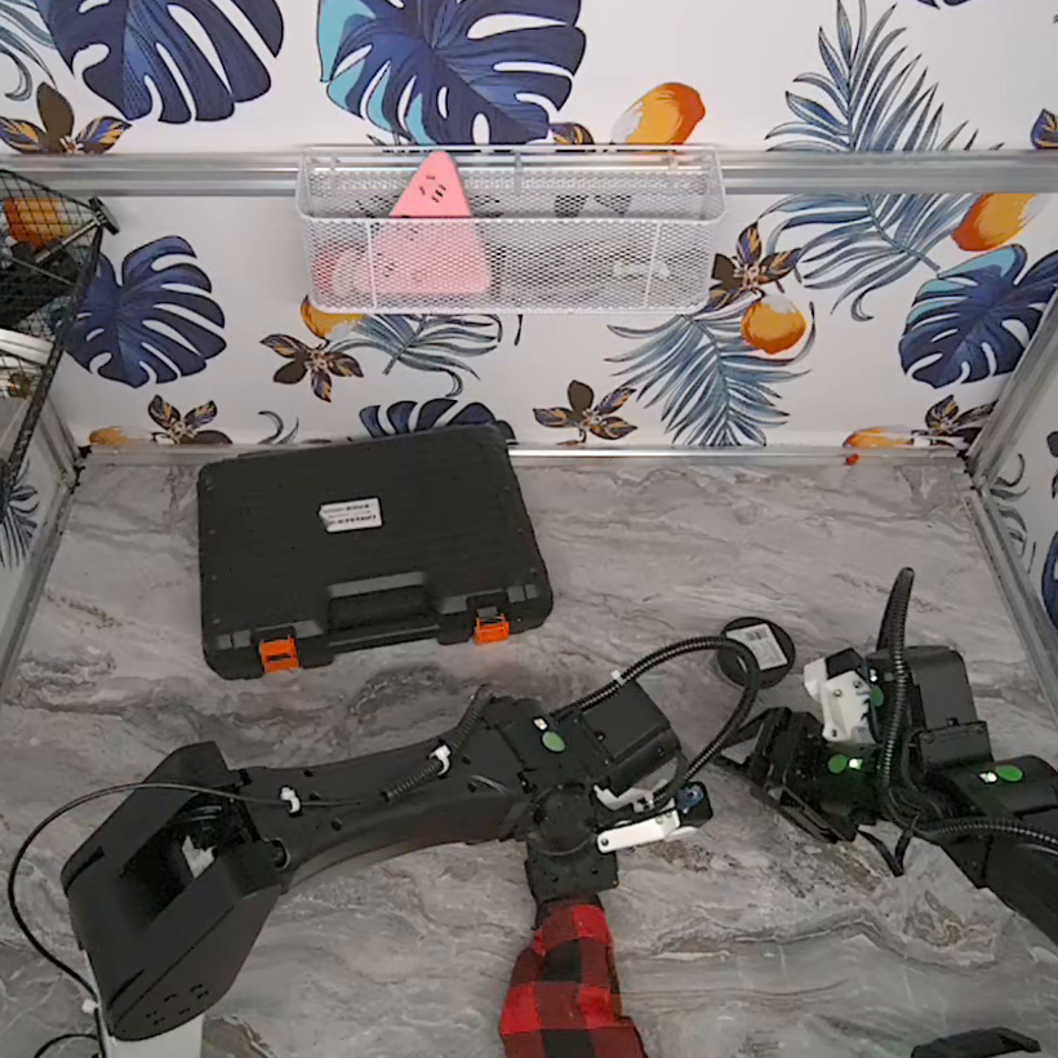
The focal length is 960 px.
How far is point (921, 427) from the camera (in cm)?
127.2
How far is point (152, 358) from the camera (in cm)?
117.6
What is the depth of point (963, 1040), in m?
0.693
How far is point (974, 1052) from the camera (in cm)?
66.6
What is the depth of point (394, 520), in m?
1.076
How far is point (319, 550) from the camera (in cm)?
107.1
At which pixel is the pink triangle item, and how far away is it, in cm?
(430, 238), 93.9 cm
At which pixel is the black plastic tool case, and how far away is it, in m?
(309, 555), 1.082 m
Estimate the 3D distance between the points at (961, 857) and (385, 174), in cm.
75.6
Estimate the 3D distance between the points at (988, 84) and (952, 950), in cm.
80.0
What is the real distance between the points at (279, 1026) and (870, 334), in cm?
96.8
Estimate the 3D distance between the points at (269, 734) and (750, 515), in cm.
62.9
